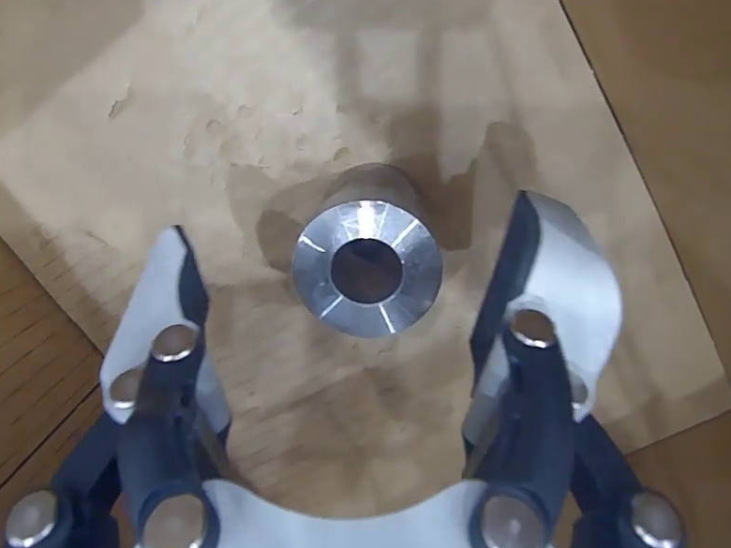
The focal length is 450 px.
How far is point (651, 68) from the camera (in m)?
0.109
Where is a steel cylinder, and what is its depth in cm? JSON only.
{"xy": [367, 311], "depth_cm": 12.8}
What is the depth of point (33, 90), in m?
0.159
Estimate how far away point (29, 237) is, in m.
0.179
